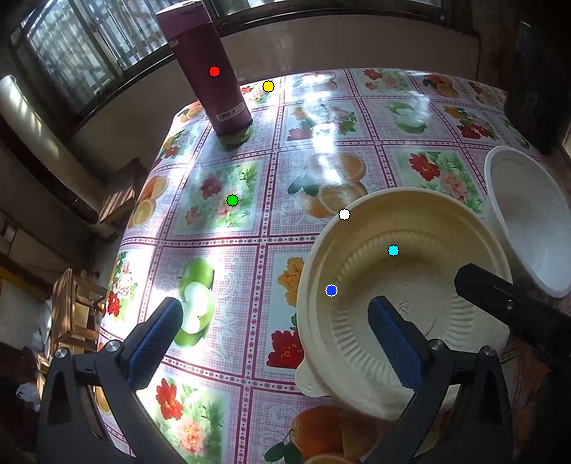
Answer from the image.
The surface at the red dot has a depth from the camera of 22.4 cm.
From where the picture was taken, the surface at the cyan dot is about 15.3 cm away.
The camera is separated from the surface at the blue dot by 13.9 cm.
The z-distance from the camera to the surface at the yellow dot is 35.3 cm.
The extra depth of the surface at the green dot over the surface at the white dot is 9.9 cm.
